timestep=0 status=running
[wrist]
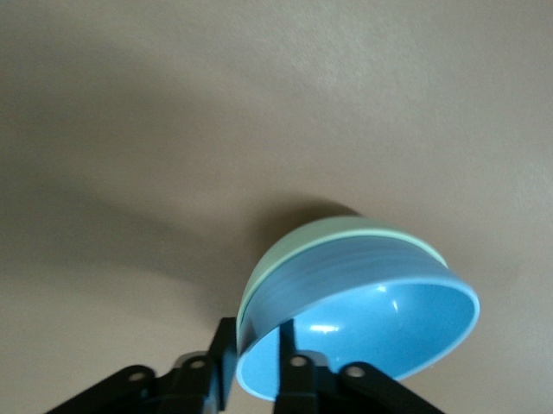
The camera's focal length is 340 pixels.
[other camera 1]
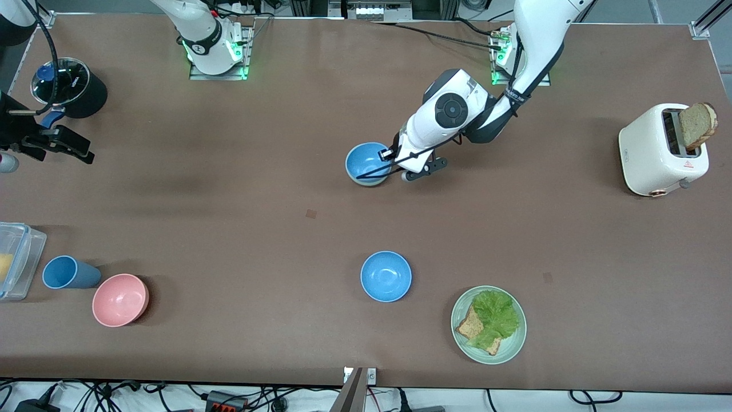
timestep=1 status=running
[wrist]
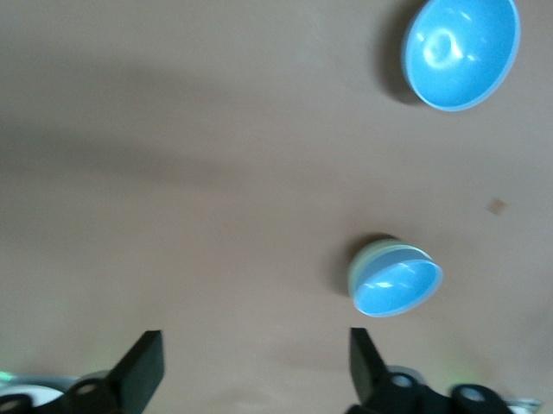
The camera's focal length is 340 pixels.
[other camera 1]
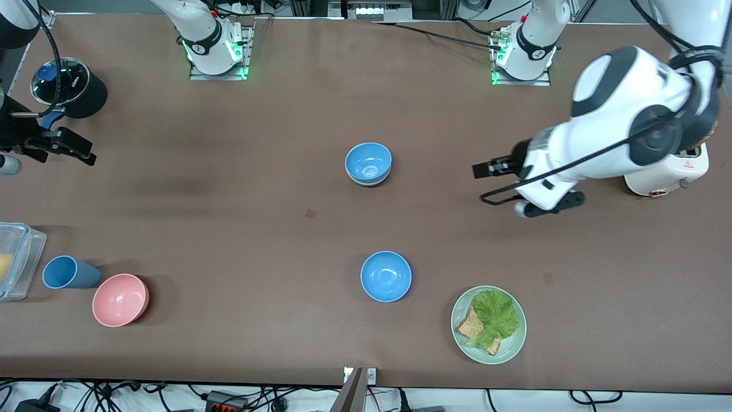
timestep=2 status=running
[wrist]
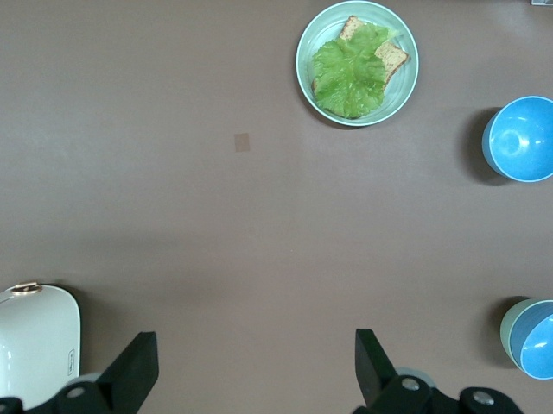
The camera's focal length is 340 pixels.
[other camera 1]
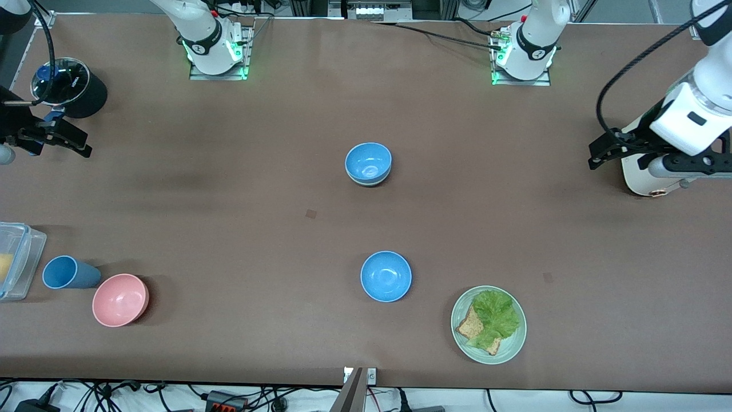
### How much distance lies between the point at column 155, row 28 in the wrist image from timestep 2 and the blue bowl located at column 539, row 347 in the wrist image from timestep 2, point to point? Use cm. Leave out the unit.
83.3

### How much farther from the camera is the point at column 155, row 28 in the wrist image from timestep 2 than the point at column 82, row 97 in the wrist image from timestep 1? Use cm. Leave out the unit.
15.3

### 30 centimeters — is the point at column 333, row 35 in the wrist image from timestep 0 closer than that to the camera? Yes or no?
yes

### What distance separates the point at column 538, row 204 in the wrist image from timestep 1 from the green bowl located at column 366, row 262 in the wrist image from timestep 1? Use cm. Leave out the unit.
32.9

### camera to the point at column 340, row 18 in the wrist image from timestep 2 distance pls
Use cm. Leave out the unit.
54.9

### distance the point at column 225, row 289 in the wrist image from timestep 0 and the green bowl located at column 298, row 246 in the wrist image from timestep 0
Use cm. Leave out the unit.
8.6

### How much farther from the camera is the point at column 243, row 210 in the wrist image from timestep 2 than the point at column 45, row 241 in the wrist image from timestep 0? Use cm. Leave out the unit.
36.9

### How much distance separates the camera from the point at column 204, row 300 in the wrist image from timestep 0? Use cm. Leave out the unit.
24.3

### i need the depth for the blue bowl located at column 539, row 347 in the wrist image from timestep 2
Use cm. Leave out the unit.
55.6

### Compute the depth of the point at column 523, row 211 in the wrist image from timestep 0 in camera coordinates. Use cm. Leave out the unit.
26.3

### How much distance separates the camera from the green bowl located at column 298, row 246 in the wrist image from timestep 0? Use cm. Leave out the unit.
18.3

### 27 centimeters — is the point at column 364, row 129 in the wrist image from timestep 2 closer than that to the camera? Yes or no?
no

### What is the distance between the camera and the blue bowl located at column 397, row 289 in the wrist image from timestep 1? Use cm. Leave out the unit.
54.0

